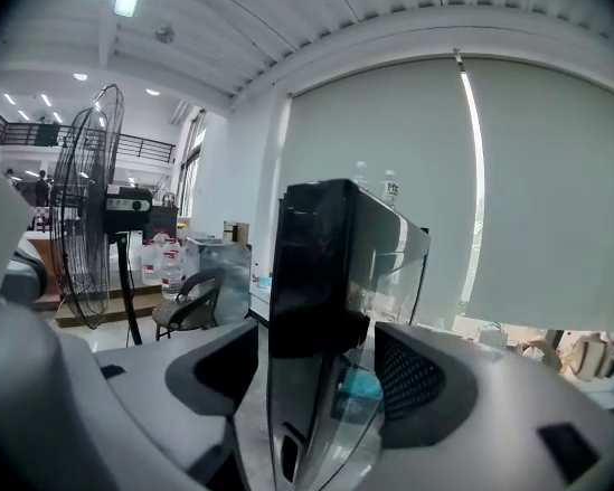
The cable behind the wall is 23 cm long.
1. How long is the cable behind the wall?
23 cm
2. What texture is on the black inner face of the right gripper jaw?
Mesh
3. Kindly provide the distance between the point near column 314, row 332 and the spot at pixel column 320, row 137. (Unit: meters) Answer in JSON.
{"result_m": 1.73}
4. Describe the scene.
A gripper's two grey and black jaws are on either side of a tall, glossy black object with a clear side. A black standing fan, a chair and some large clear bottles are on the left. Big pale blinds cover the windows behind, and assorted items sit at the lower right.
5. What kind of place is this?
It is a bright indoor space with white walls, large window blinds and an upper level with a railing.
